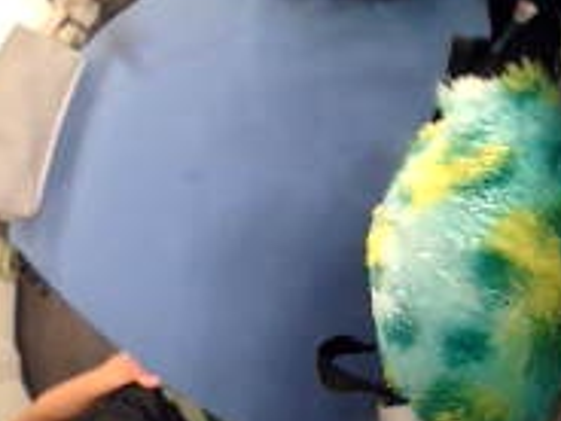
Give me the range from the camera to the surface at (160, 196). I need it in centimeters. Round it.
around 14 centimetres
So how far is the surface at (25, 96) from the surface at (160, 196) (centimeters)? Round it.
around 31 centimetres
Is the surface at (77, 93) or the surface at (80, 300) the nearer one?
the surface at (80, 300)
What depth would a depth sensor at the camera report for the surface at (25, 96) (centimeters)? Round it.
around 18 centimetres
